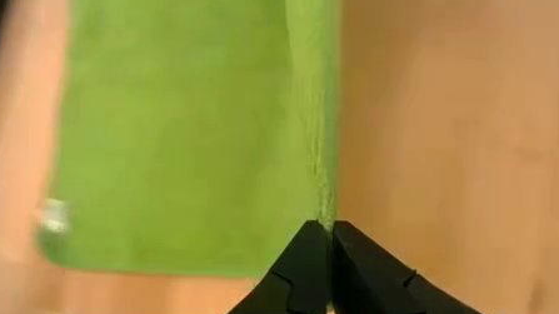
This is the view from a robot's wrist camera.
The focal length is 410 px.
the point at (385, 114) vs the point at (26, 123) nearer camera = the point at (385, 114)
estimated depth of the point at (288, 160) = 298 millimetres
the point at (264, 297) depth value = 65 millimetres
range to the point at (377, 75) = 295 millimetres
